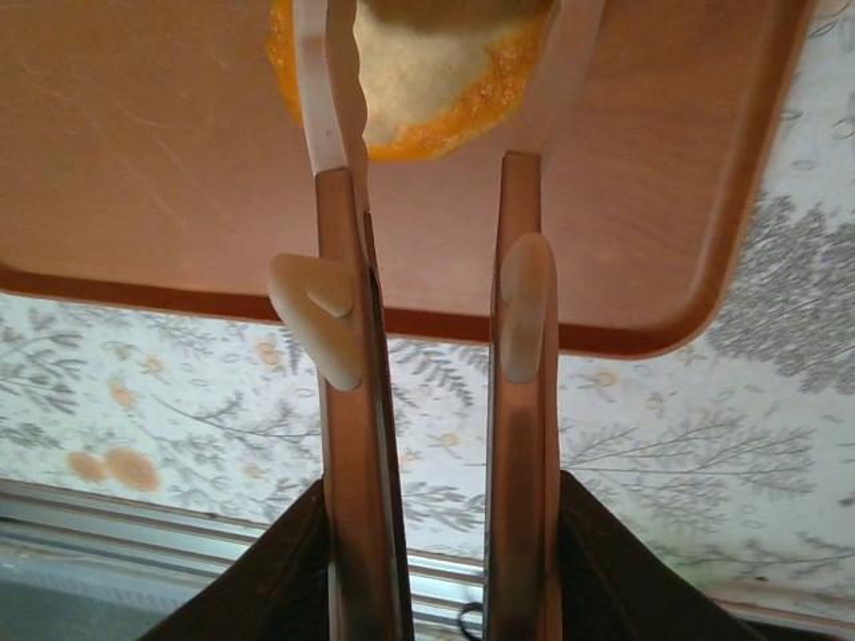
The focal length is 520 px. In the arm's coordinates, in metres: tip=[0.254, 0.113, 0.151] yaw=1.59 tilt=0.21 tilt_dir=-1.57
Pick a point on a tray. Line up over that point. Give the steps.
Tray: at (155, 179)
Spot straight below the gripper: (440, 499)
Offset right in the picture ≈ -0.159 m
Offset up in the picture ≈ 0.028 m
Picture right, in the arm's axes = (cos(yaw), sin(yaw)) = (cos(1.59), sin(1.59)) = (-0.019, 1.000)
Picture up, in the arm's axes = (-sin(yaw), cos(yaw)) = (-1.000, -0.019)
Move = offset right × picture right + offset up × picture up = -0.159 × (-0.019, 1.000) + 0.028 × (-1.000, -0.019) = (-0.025, -0.160) m
New position = tip + move = (0.254, 0.113) + (-0.025, -0.160) = (0.229, -0.047) m
Length of the move = √((-0.025)² + (-0.160)²) = 0.162 m
Lined up to begin with (within 0.02 m)? 0.162 ≥ 0.02, so no
